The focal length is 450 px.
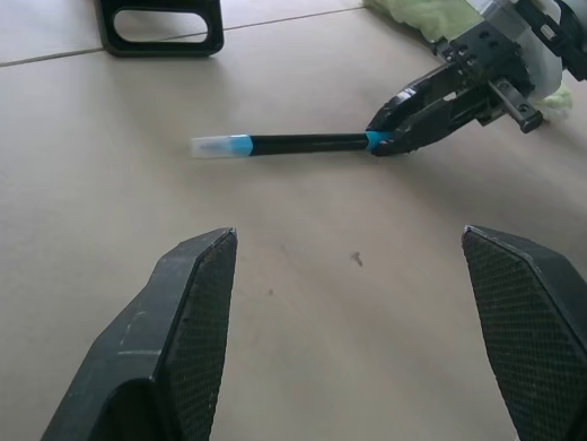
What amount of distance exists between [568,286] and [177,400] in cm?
6.1

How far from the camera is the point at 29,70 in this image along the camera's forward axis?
0.812ft

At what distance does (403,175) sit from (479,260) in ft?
0.61

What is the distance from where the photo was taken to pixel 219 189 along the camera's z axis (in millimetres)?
224

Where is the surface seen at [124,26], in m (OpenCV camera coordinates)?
(-0.112, -0.129, 0.298)

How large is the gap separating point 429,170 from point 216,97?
0.469ft

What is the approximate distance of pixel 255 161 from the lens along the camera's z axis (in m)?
0.25

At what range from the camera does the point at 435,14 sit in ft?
1.32

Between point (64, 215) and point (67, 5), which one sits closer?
point (64, 215)

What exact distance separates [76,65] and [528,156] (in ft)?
1.06

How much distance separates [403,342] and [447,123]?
0.15m

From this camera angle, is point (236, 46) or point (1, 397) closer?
point (1, 397)

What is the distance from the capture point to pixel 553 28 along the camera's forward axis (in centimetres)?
23.0

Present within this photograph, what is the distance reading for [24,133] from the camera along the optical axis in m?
0.21

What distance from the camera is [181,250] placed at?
0.09 m

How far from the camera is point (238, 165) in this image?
9.43 inches

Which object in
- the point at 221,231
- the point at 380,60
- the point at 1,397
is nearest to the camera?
the point at 221,231

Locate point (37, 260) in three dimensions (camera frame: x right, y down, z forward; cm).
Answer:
(-9.6, 1.5, 17.0)

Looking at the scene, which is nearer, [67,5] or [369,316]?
[369,316]

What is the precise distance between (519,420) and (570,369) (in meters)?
0.02

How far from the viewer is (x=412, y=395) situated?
171 millimetres

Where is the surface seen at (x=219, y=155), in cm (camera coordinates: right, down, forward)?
(-3.9, -3.5, 23.8)

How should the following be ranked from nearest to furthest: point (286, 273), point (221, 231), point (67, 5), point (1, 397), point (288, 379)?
point (221, 231) → point (1, 397) → point (288, 379) → point (286, 273) → point (67, 5)
